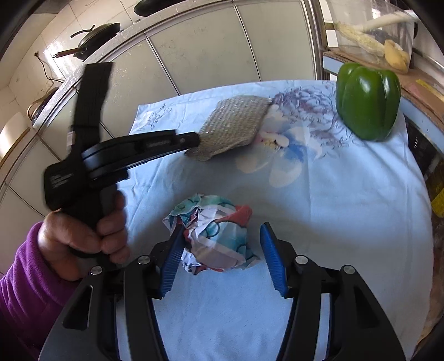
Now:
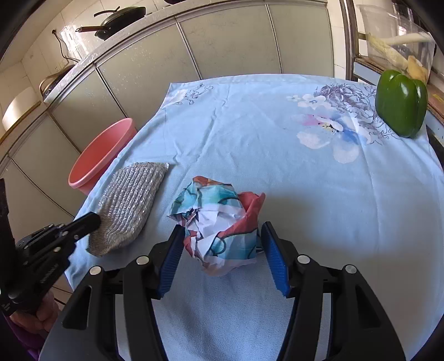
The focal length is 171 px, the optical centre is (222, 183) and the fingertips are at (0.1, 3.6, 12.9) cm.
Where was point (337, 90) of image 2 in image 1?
[291, 95]
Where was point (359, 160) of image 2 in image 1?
[300, 181]
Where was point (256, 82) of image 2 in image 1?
[209, 98]
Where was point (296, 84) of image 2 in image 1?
[248, 95]
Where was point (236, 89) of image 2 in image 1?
[190, 108]
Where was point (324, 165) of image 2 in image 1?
[259, 190]
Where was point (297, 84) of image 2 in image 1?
[249, 95]
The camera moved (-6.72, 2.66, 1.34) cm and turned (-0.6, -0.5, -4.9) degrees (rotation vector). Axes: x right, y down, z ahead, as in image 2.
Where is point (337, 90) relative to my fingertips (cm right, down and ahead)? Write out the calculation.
Match in image 1: (291, 95)
Lens distortion: too large to triangulate
Depth by eye ≈ 19.8 cm
Right of the camera ≈ 18.3 cm
Down from the camera ≈ -14.9 cm
From the fingertips = (right, down, depth) - fingertips = (18.3, -14.9, 19.8) - (0.1, 3.6, 12.9) = (18.2, -18.5, 6.9) cm
Is that point where the fingertips would close? no
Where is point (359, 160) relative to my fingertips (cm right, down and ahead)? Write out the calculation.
Match in image 1: (300, 181)
Lens distortion: too large to triangulate
Depth by eye ≈ 13.3 cm
Right of the camera ≈ 14.1 cm
Down from the camera ≈ -2.4 cm
From the fingertips = (right, down, depth) - fingertips = (14.1, -2.4, 13.3) - (0.1, 3.6, 12.9) = (14.0, -6.0, 0.4) cm
Is that point where the fingertips would close? no
